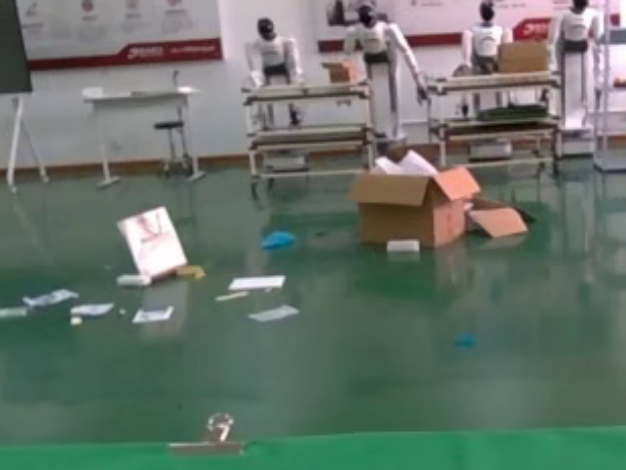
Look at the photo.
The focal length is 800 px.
[request] I wonder if the point at (x=27, y=114) is further away from the camera than the point at (x=321, y=317).
[reply] Yes
[request] I wonder if the point at (x=23, y=329) is further away from the camera than the point at (x=355, y=75).
[reply] No
[request] I wonder if the point at (x=444, y=215) is further away from the camera than the point at (x=446, y=23).
[reply] No
[request] How much distance lies between the point at (x=355, y=75) and the point at (x=321, y=317), point to point in meters?
[reply] Approximately 3.60 m
[request] Give the depth of the point at (x=460, y=266) relative to the camera. Measure in meters.
[reply] Approximately 4.28 m
[request] Give the 3D distance separating the point at (x=27, y=114) and the point at (x=23, y=329). Measure in meters.
[reply] Approximately 4.35 m
